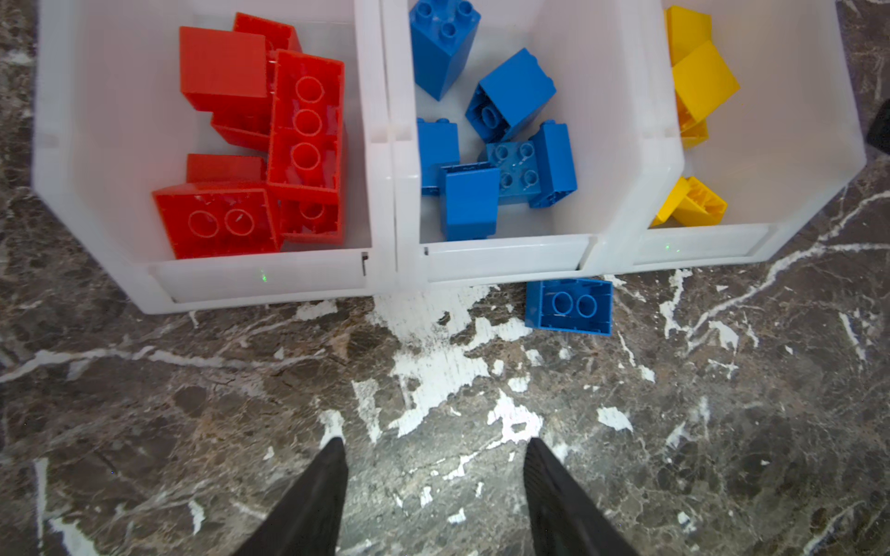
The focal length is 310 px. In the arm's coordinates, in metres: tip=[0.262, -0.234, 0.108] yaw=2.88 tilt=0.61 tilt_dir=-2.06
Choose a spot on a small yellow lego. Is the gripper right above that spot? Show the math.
Small yellow lego: at (702, 207)
Spot straight below the gripper: (405, 387)
Offset right in the picture ≈ 0.193 m
Offset up in the picture ≈ 0.108 m
Picture right, in the arm's axes = (cos(yaw), sin(yaw)) = (cos(2.88), sin(2.88)) = (-0.966, 0.259)
Picture up, in the arm's axes = (-sin(yaw), cos(yaw)) = (-0.259, -0.966)
Move = offset right × picture right + offset up × picture up = 0.193 × (-0.966, 0.259) + 0.108 × (-0.259, -0.966) = (-0.214, -0.054) m
Target = tip + move = (0.262, -0.234) + (-0.214, -0.054) = (0.048, -0.288) m
Distance to move = √((-0.214)² + (-0.054)²) = 0.221 m
Lined up (within 0.02 m)? 0.221 ≥ 0.02, so no
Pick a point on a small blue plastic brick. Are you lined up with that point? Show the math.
Small blue plastic brick: at (570, 306)
Spot straight below the gripper: (405, 387)
Offset right in the picture ≈ 0.097 m
Offset up in the picture ≈ 0.047 m
Picture right, in the arm's axes = (cos(yaw), sin(yaw)) = (cos(2.88), sin(2.88)) = (-0.966, 0.259)
Picture up, in the arm's axes = (-sin(yaw), cos(yaw)) = (-0.259, -0.966)
Move = offset right × picture right + offset up × picture up = 0.097 × (-0.966, 0.259) + 0.047 × (-0.259, -0.966) = (-0.106, -0.020) m
Target = tip + move = (0.262, -0.234) + (-0.106, -0.020) = (0.156, -0.254) m
Distance to move = √((-0.106)² + (-0.020)²) = 0.108 m
Lined up (within 0.02 m)? 0.108 ≥ 0.02, so no
